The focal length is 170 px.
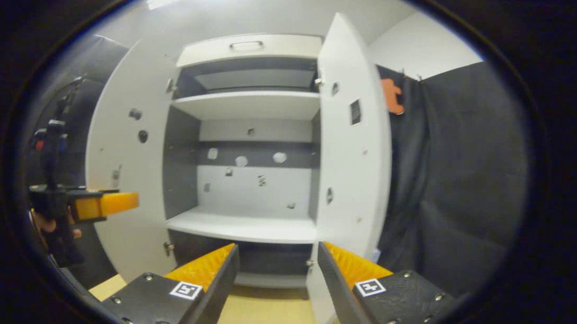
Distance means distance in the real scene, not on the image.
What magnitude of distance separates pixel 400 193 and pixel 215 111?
861 millimetres

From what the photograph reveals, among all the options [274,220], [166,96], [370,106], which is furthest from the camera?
[274,220]

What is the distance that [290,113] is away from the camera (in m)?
0.577

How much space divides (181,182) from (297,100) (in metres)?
0.521

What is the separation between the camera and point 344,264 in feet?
0.302

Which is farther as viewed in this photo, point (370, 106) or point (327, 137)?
point (327, 137)

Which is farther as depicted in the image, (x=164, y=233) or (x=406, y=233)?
(x=406, y=233)

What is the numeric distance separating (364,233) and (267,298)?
0.558m

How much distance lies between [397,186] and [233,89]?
2.918ft

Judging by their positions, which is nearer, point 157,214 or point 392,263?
point 157,214

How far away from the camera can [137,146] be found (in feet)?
0.979

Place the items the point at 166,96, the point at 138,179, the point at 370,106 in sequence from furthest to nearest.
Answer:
the point at 166,96 > the point at 138,179 > the point at 370,106

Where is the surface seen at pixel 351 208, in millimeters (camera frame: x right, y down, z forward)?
(93, 75, 228)

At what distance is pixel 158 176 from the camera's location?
15.55 inches

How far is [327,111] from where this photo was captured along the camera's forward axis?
369 mm

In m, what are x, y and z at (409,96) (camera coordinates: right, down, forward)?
(0.644, -0.408, 0.670)

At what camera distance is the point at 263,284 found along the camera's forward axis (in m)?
0.406

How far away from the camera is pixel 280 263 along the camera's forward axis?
0.552 m

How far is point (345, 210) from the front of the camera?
25.1 cm

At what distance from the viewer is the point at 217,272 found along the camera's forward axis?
0.256ft

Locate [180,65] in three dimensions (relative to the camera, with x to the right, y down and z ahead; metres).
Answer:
(-0.363, -0.399, 0.410)

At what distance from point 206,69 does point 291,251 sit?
0.898 m

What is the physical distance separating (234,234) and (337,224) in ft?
0.963
